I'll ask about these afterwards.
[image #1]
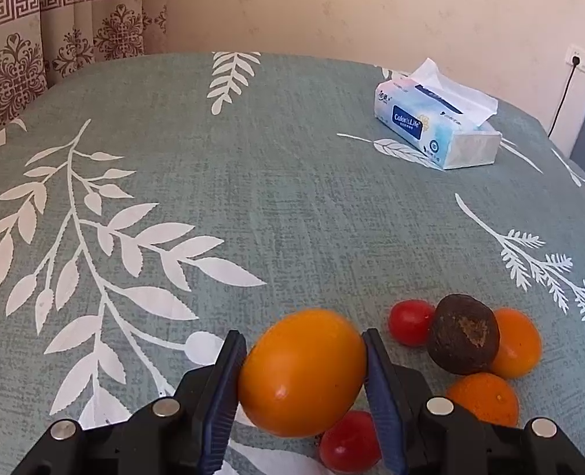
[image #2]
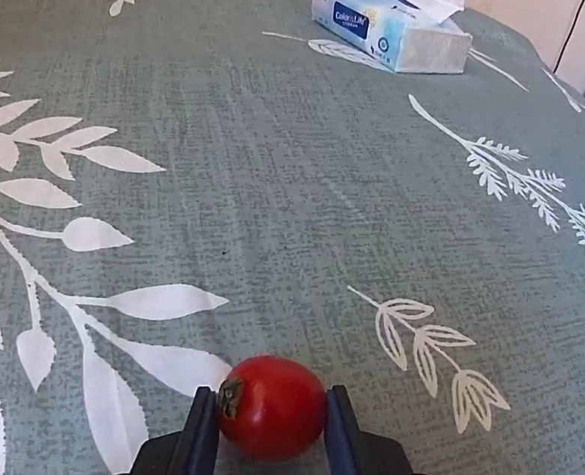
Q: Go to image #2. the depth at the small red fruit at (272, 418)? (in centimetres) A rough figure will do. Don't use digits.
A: ten centimetres
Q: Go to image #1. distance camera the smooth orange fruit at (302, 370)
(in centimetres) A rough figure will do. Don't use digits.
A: ten centimetres
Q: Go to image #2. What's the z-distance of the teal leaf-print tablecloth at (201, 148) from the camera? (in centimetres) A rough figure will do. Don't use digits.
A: twenty-three centimetres
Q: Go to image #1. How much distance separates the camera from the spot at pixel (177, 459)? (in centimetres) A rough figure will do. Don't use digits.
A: six centimetres
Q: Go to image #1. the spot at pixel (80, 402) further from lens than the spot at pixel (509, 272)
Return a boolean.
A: false
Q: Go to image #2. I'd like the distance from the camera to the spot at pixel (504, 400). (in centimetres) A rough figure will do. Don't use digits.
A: sixteen centimetres
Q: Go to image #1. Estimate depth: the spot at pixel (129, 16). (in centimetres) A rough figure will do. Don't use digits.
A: fifty-eight centimetres
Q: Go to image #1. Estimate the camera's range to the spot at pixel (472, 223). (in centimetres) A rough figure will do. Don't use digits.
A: twenty-seven centimetres
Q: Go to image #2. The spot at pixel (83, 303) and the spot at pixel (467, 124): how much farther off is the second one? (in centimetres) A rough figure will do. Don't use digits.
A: seventeen centimetres
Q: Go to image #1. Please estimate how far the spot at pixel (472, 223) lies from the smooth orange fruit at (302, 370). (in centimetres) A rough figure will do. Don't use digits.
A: twenty-three centimetres
